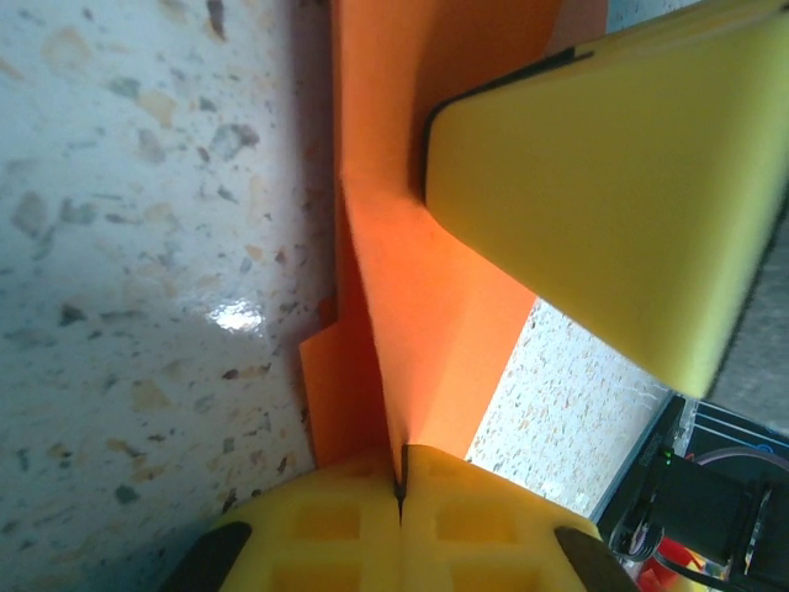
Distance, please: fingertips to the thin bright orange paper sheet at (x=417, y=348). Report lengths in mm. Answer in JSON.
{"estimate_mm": 25}
